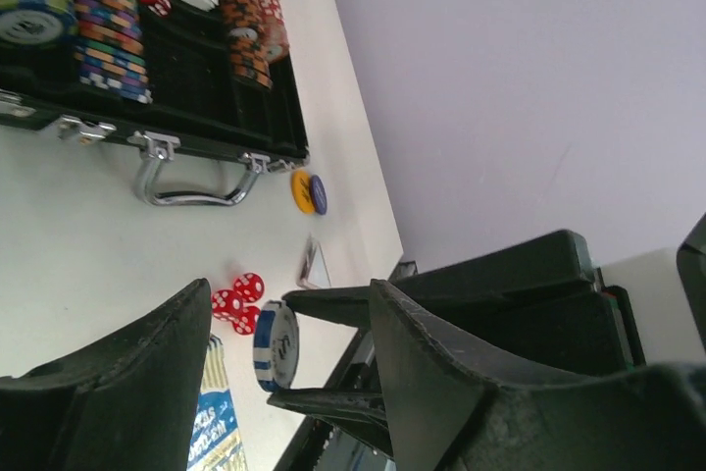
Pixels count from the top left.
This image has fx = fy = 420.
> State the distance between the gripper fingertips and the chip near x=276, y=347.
about 3.7 cm
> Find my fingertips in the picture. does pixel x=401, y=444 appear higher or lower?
lower
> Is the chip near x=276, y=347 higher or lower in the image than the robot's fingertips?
lower
